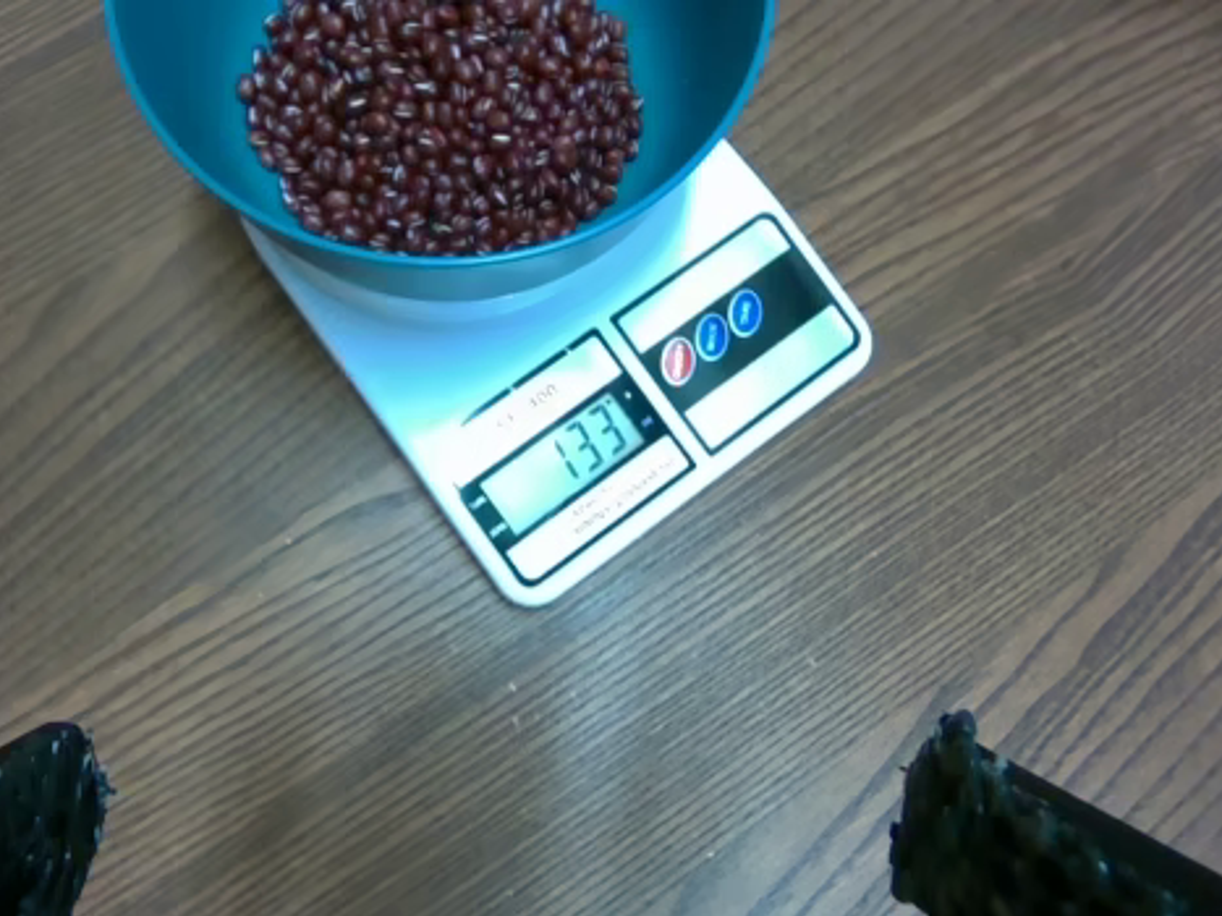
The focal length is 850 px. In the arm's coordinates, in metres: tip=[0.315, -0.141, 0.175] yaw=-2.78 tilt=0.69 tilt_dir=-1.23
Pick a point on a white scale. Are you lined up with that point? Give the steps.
White scale: pixel (726, 417)
Spot straight below the gripper: (504, 711)
Error right in the picture ≈ 0.070 m
Error up in the picture ≈ 0.093 m
Picture right, in the arm's axes = (cos(yaw), sin(yaw)) = (cos(-2.78), sin(-2.78)) = (-0.935, -0.354)
Picture up, in the arm's axes = (-sin(yaw), cos(yaw)) = (0.354, -0.935)
Move = error right × picture right + error up × picture up = 0.070 × (-0.935, -0.354) + 0.093 × (0.354, -0.935) = (-0.033, -0.112) m
New position = tip + move = (0.315, -0.141) + (-0.033, -0.112) = (0.282, -0.253) m
Length of the move = √((-0.033)² + (-0.112)²) = 0.117 m
Lined up (within 0.02 m)? 0.117 ≥ 0.02, so no
